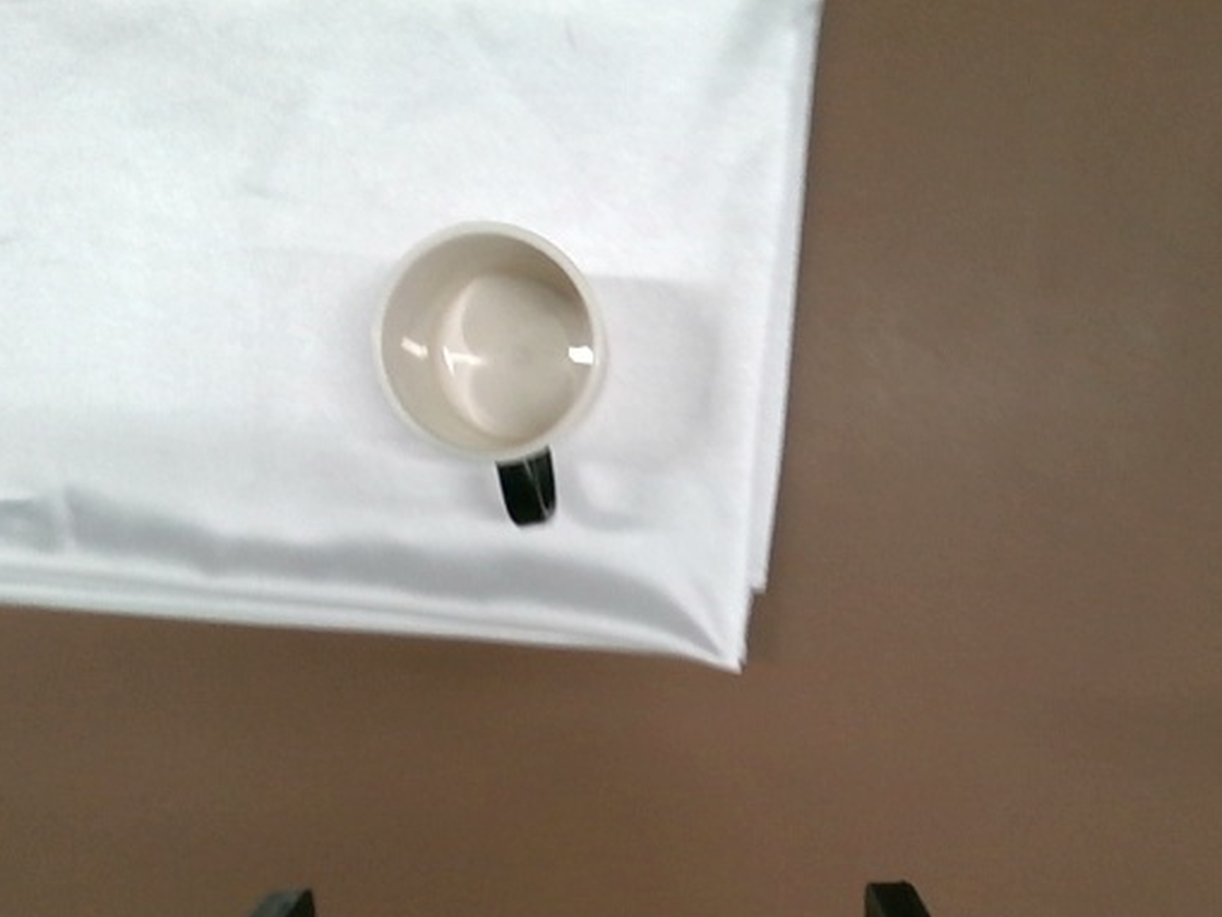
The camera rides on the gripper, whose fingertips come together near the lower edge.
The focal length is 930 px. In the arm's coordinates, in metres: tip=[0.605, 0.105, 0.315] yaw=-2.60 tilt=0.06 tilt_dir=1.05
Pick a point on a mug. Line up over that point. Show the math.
Mug: at (490, 346)
Going straight down, the gripper lands at: (658, 592)
Error right in the image ≈ -0.081 m
Error up in the image ≈ 0.123 m
Image right, in the arm's axes = (cos(yaw), sin(yaw)) = (cos(-2.60), sin(-2.60)) = (-0.857, -0.516)
Image up, in the arm's axes = (-sin(yaw), cos(yaw)) = (0.516, -0.857)
Move = error right × image right + error up × image up = -0.081 × (-0.857, -0.516) + 0.123 × (0.516, -0.857) = (0.133, -0.064) m
Goal = tip + move = (0.605, 0.105) + (0.133, -0.064) = (0.738, 0.041) m
Length of the move = √(0.133² + (-0.064)²) = 0.148 m
Lined up before the move (within 0.02 m)? 0.148 ≥ 0.02, so no
